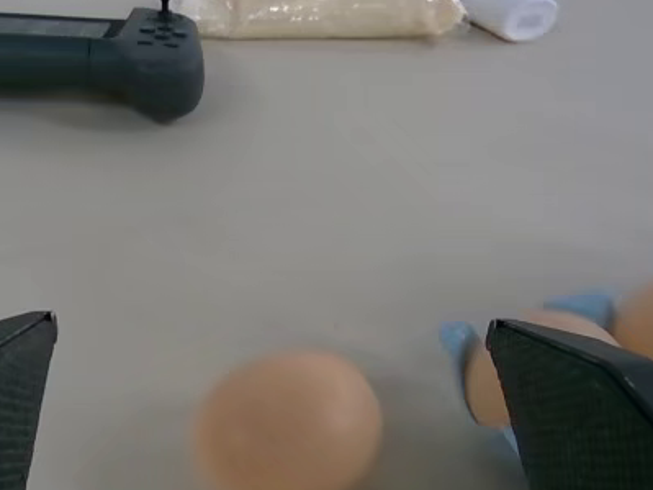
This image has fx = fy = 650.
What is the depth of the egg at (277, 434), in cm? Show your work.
Physical size ≈ 4.9 cm
Edges: (195, 455), (381, 408)
Size in pixels = √((381 - 195)² + (455 - 408)²) = 192 px
Depth = focal length × physical size / size in pixels = 650 × 4.9 / 192 = 16.6 cm
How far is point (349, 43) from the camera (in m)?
0.446
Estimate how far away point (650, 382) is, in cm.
7.0
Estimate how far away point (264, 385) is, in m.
0.161
